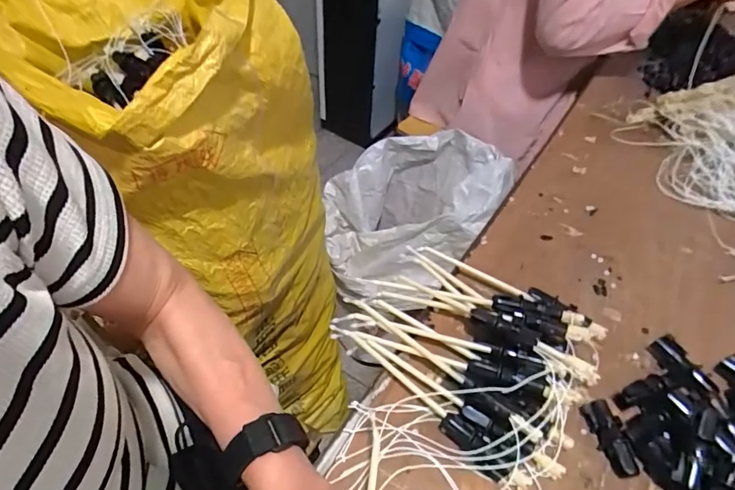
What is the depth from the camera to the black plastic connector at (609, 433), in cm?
40.1
